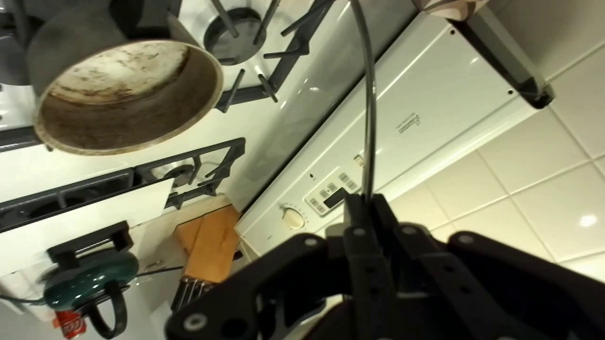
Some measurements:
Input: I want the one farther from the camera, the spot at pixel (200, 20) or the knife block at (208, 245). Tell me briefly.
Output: Looks like the knife block at (208, 245).
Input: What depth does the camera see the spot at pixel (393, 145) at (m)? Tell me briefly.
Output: The depth is 0.496 metres.
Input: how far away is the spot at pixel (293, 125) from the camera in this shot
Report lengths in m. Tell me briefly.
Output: Approximately 0.680 metres.
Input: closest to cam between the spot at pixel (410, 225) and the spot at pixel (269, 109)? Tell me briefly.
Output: The spot at pixel (410, 225), it seems.
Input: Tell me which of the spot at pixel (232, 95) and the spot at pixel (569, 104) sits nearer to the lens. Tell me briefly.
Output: The spot at pixel (569, 104), it seems.
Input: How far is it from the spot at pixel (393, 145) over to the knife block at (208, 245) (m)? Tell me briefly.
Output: ~0.737 metres
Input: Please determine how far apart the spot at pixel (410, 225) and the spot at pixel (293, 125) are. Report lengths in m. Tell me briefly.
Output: About 0.564 metres, straight-line.
